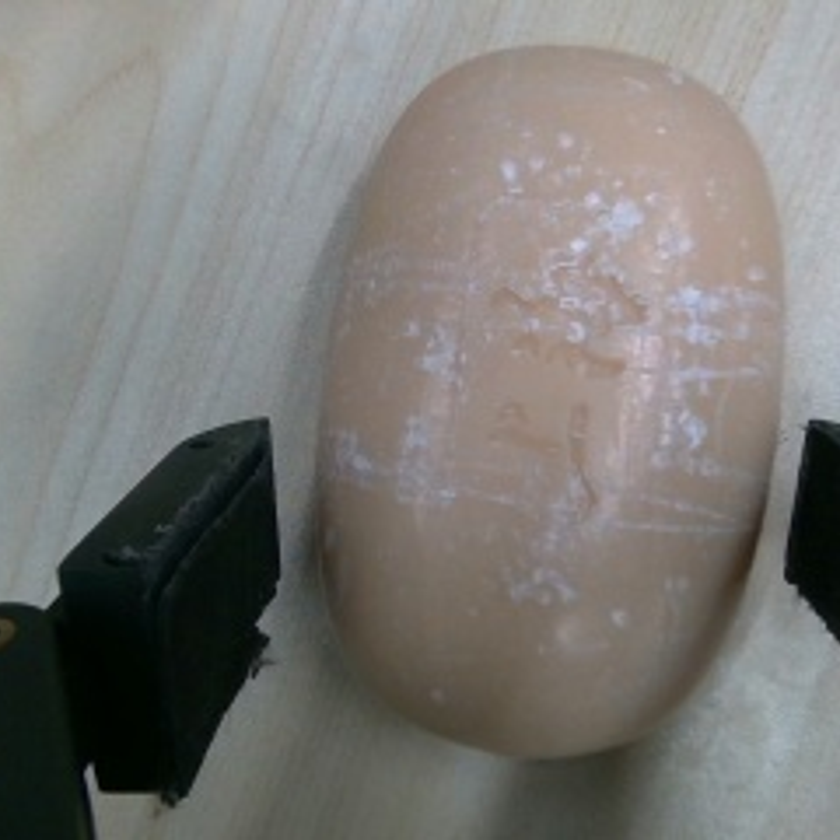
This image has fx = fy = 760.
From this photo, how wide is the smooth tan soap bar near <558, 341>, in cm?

Something like 5.4 cm.

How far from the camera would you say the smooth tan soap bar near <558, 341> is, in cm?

That's 8.6 cm.

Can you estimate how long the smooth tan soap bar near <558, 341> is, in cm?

I'd guess 8.4 cm.

